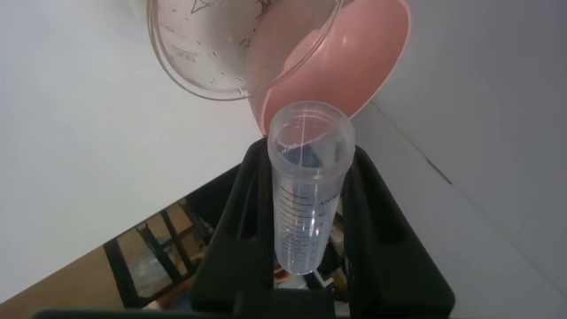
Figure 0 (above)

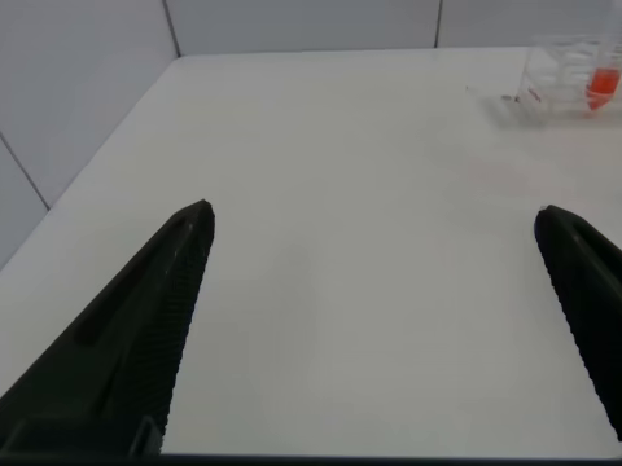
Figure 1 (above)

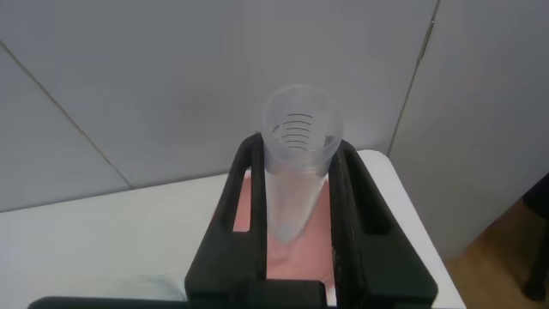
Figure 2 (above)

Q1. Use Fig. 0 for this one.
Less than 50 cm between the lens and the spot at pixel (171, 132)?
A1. Yep

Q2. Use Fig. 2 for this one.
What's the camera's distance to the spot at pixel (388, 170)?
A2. 39.7 cm

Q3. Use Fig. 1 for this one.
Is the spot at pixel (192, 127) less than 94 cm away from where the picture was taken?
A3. Yep

